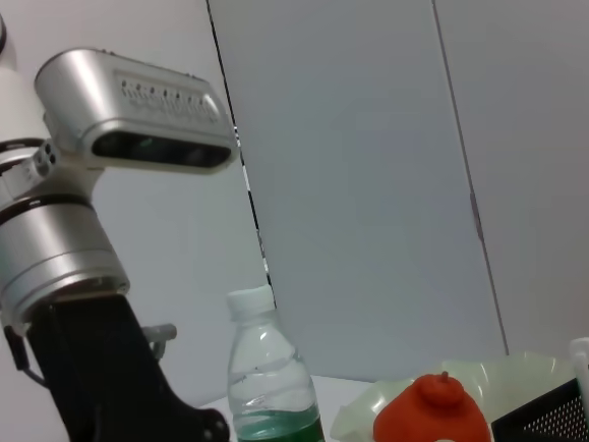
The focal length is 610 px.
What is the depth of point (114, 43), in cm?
86.6
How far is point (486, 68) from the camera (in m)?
0.59
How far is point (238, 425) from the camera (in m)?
0.42
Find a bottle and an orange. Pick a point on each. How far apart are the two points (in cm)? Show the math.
Bottle: pixel (270, 413), depth ≈ 40.8 cm
Orange: pixel (438, 418), depth ≈ 46.8 cm
Difference in the image plane ≈ 12.6 cm
Depth difference = 46.8 − 40.8 = 6.0 cm
Total distance = √(difference in the image plane² + depth difference²) = √(12.6² + 6.0²) = 14.0 cm
